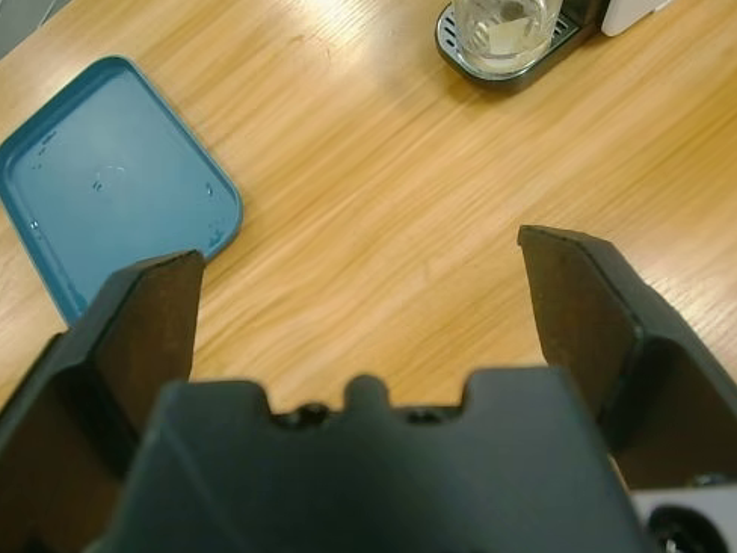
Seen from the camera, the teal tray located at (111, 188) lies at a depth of 15.2 in.
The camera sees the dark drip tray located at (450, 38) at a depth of 12.8 in.
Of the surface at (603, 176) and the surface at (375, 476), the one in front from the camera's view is the surface at (375, 476).
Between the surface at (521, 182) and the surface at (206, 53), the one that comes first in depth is the surface at (521, 182).
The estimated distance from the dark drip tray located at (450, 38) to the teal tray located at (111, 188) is 11.9 in.
